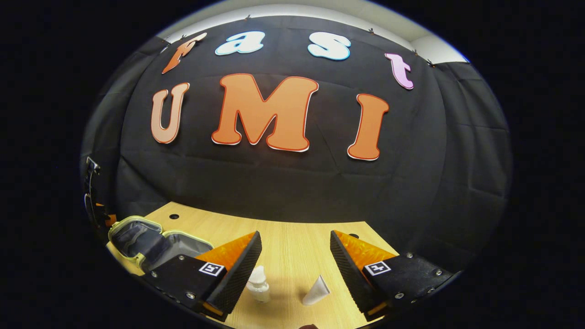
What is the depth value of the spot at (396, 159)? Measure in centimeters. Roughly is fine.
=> 54 centimeters
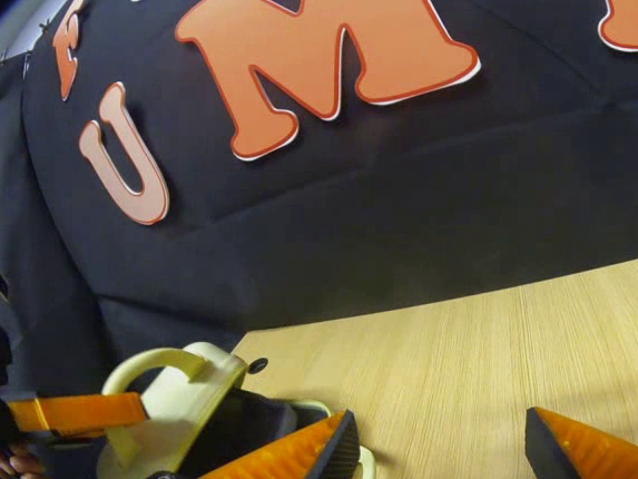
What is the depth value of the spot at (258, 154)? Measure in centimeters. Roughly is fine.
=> 51 centimeters
